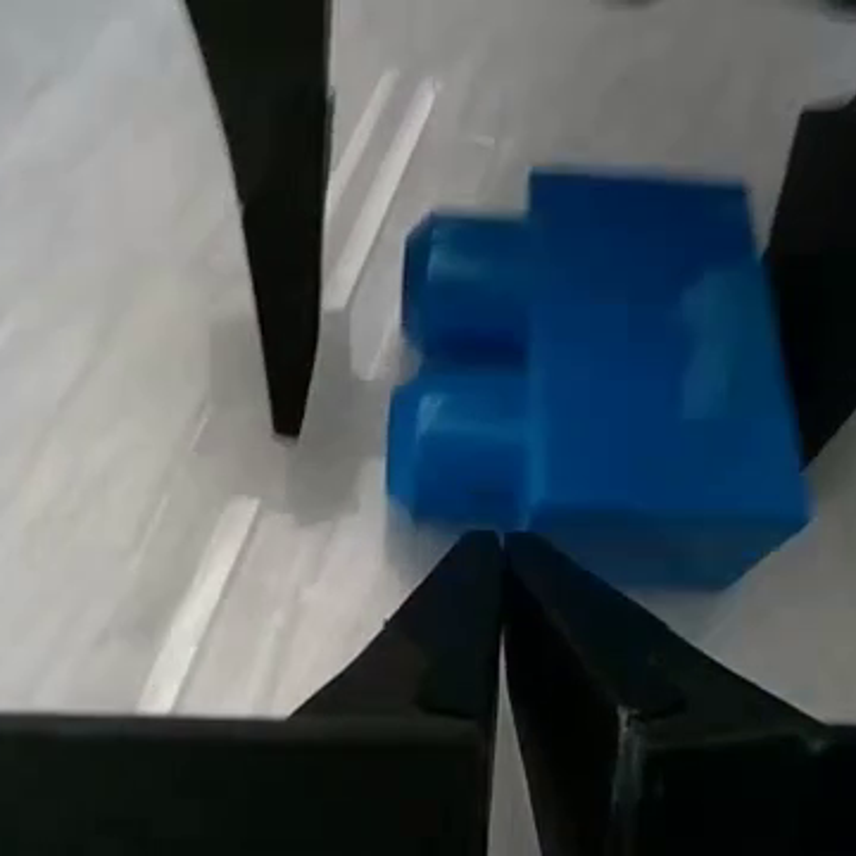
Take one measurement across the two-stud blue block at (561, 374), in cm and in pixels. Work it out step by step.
Physical size ≈ 5.4 cm
Endpoints: (421, 366), (784, 389)
Apparent size = √((784 − 421)² + (389 − 366)²) = 364 px
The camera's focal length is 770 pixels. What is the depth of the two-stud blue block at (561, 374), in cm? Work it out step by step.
Distance = focal length × physical size / apparent size = 770 × 5.4 / 364 = 11.4 cm
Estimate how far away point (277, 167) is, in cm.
10.6
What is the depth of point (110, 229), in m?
0.16
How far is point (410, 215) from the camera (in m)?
0.17
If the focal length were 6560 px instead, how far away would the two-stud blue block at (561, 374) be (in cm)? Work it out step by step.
Distance = focal length × physical size / apparent size = 6560 × 5.4 / 364 = 97.3 cm
